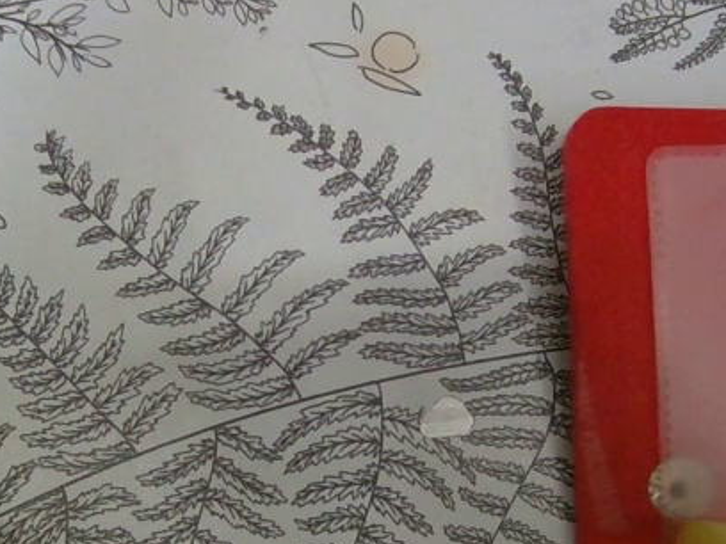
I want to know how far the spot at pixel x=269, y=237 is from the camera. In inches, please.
4.1 inches

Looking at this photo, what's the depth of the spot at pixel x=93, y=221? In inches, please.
4.1 inches

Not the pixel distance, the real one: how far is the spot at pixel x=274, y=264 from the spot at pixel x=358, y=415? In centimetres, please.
2.6 centimetres

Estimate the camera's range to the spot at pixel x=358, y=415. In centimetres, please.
10.0 centimetres

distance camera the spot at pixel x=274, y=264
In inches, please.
4.1 inches

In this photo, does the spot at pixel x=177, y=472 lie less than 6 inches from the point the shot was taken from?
yep

